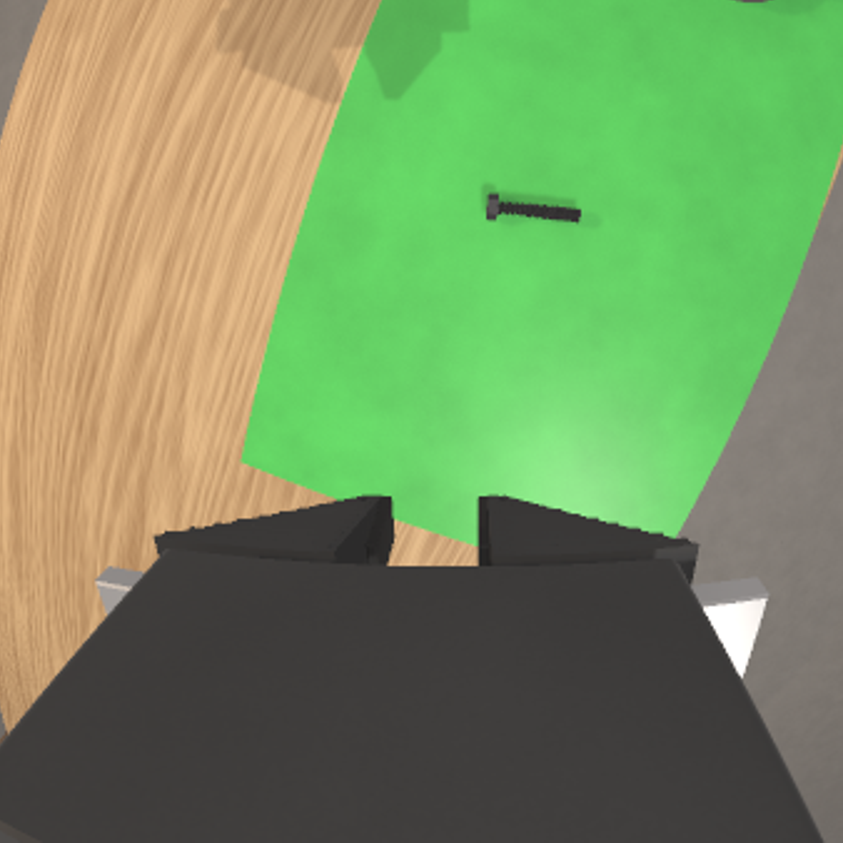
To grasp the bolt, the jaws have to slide right.
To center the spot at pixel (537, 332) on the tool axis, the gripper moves 0.04m to the right and 0.01m up.
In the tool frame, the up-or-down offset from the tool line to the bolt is 0.08m up.
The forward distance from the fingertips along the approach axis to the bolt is 0.17m.
